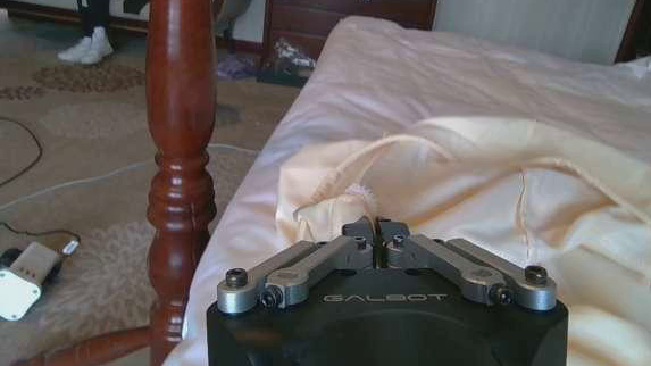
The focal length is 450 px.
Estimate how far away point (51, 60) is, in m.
2.71
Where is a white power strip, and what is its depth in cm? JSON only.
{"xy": [13, 289], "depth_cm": 96.2}
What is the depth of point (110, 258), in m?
1.20
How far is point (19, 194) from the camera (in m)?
1.41
